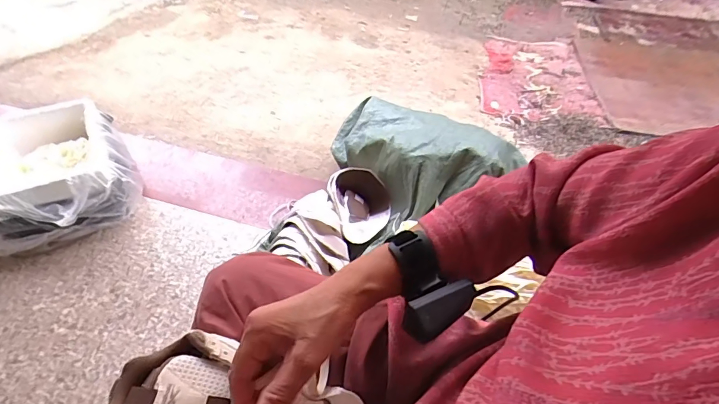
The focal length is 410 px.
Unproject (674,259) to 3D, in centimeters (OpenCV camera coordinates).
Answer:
(18.5, 3.4, 24.0)

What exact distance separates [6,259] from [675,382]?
1254mm

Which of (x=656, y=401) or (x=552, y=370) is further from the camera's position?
(x=552, y=370)

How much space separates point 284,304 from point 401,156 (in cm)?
65.0

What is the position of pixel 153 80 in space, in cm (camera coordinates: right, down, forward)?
(-84.4, -49.9, 167.3)

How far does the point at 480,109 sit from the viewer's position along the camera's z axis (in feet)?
6.042

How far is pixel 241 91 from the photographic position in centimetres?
168.0

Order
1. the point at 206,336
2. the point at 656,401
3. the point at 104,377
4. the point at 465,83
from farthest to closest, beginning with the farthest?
the point at 465,83 → the point at 104,377 → the point at 206,336 → the point at 656,401

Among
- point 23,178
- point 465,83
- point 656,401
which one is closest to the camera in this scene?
point 656,401

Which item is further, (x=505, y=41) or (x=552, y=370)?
(x=505, y=41)

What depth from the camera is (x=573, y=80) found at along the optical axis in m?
2.100

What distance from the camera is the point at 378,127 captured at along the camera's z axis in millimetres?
1090

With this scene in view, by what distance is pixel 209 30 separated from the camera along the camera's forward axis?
219.2 cm

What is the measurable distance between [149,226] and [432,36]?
80.04 inches

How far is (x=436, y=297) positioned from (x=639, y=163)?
183mm

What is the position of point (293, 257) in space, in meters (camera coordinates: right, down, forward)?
(-0.135, 0.114, 0.831)

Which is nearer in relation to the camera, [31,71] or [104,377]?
[104,377]

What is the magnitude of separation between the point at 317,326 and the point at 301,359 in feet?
0.089

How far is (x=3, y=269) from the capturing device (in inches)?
37.42

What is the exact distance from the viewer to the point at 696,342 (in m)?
0.197

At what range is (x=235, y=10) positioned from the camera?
8.262 ft

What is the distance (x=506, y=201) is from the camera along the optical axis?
377 millimetres

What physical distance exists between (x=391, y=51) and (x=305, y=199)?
5.262ft
